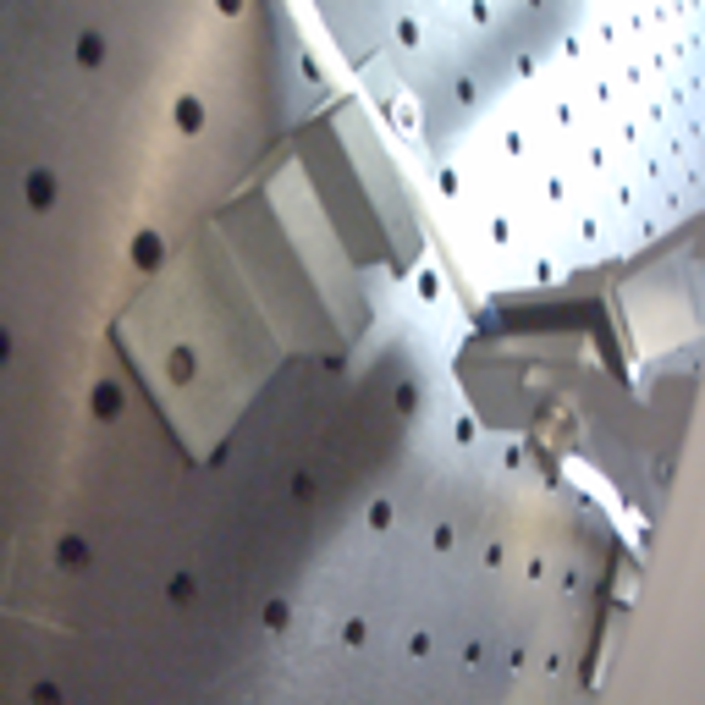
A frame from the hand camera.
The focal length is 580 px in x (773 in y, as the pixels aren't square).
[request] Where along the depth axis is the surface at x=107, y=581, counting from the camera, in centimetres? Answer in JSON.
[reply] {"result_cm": 10.7}
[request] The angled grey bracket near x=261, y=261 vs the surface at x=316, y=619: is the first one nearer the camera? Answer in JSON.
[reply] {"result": true}
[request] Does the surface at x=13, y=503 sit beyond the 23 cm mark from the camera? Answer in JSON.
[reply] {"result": false}
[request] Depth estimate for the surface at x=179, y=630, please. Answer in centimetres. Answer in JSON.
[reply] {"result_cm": 11.6}
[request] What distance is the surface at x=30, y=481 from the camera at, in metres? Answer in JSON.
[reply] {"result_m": 0.098}
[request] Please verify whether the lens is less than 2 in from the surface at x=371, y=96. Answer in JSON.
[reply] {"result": false}
